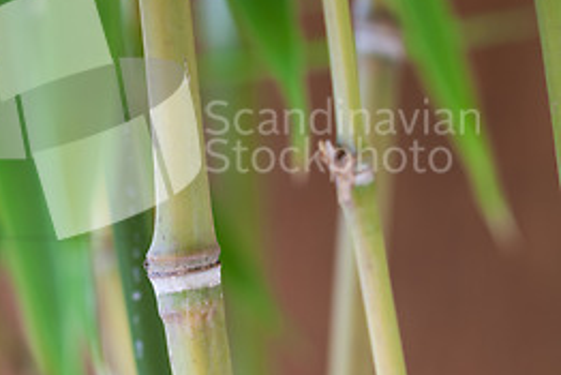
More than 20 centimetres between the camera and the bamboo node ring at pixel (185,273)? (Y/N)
Y.
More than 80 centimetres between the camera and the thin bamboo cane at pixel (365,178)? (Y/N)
N.
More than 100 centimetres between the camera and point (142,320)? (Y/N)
N.
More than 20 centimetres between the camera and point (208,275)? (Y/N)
Y.
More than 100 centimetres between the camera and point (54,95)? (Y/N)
N.
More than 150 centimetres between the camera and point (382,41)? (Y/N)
N.
